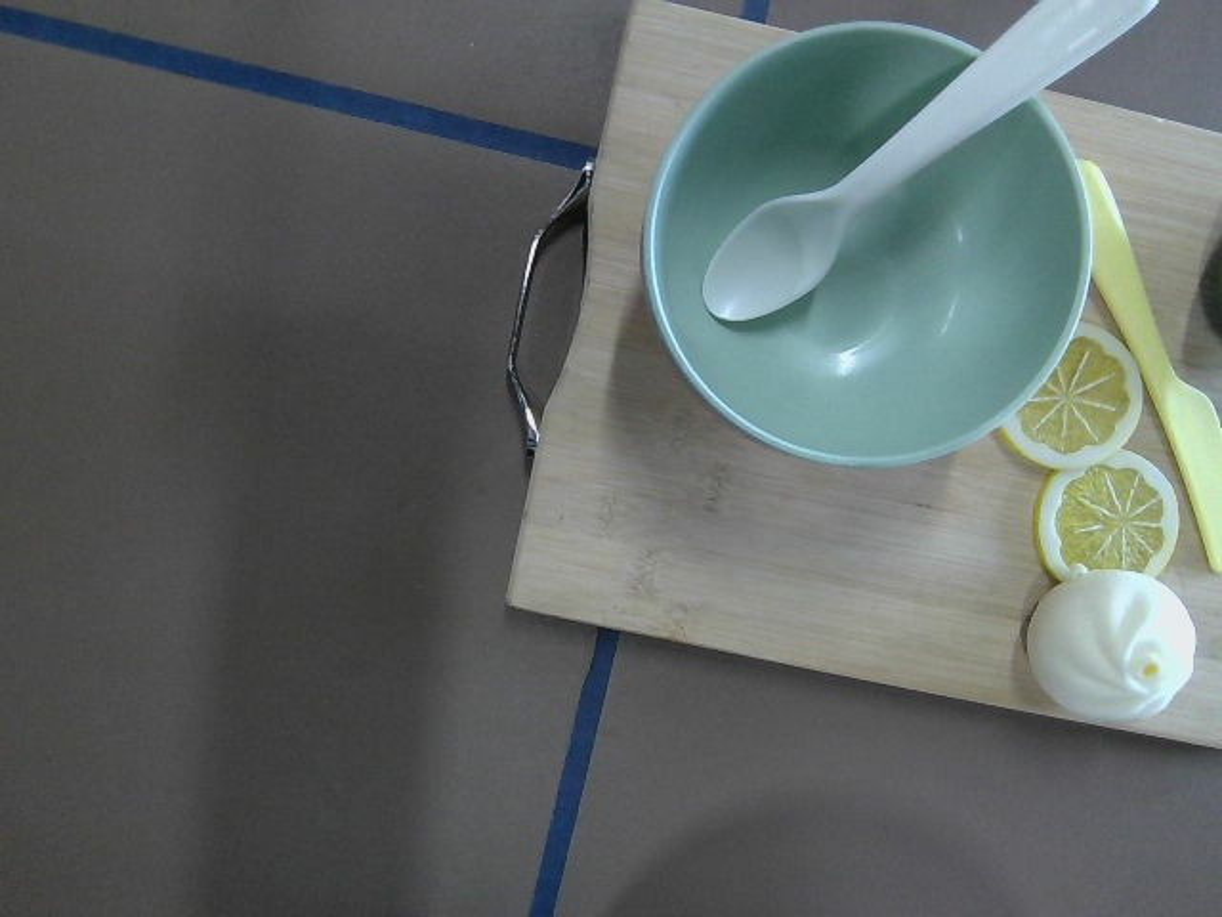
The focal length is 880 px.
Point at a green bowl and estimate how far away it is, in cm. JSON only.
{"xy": [944, 314], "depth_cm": 31.1}
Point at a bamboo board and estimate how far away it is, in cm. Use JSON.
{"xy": [673, 530], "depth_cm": 34.4}
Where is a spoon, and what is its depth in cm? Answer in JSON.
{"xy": [778, 253], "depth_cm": 30.7}
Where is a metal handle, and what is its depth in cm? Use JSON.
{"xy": [569, 209], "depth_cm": 34.6}
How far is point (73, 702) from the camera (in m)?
0.349
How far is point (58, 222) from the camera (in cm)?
34.1
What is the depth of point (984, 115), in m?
0.266
